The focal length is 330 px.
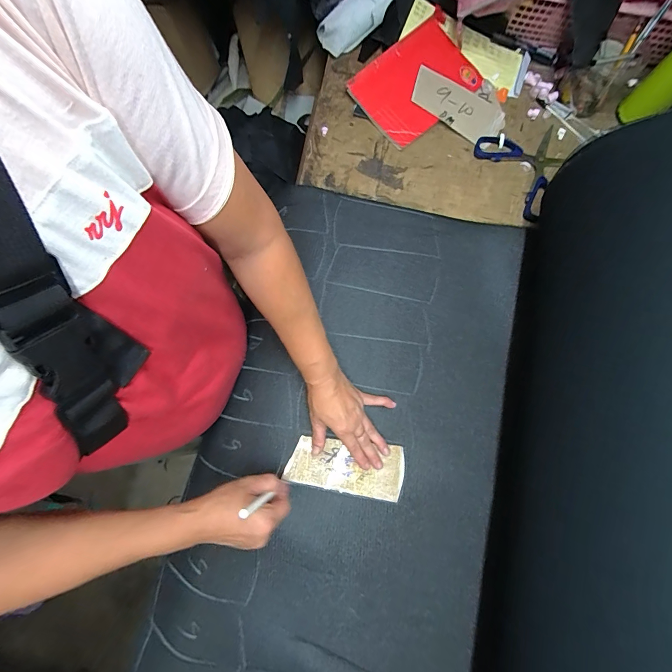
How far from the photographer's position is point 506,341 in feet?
1.619

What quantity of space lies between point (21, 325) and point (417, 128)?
1.969ft

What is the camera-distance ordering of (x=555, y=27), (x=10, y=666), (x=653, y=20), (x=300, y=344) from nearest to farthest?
(x=300, y=344)
(x=653, y=20)
(x=555, y=27)
(x=10, y=666)

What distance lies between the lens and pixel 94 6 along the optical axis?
149mm

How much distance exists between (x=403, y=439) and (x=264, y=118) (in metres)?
0.748

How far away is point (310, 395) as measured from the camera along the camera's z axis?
434mm

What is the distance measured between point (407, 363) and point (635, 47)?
1.975ft

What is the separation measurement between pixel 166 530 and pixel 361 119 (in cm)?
65.5

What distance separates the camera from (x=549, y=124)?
57.2cm

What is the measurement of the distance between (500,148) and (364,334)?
0.406 meters

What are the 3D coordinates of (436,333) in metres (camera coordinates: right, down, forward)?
(0.154, -0.004, 0.500)

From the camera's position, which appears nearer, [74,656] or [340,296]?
[340,296]

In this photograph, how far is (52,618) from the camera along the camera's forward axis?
1028 mm

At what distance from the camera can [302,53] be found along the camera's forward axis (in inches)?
27.04

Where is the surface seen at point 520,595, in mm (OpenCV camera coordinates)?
(318, 447, 564)

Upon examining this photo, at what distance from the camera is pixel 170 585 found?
0.467m

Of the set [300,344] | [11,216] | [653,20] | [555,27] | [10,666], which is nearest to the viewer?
[11,216]

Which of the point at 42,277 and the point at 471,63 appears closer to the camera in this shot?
the point at 42,277

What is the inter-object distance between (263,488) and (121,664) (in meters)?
1.223

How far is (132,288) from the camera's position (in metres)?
0.216

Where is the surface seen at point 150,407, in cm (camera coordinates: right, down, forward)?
(-15.7, 6.1, 27.7)

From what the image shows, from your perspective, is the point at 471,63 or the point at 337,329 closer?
the point at 337,329

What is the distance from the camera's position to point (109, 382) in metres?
0.225
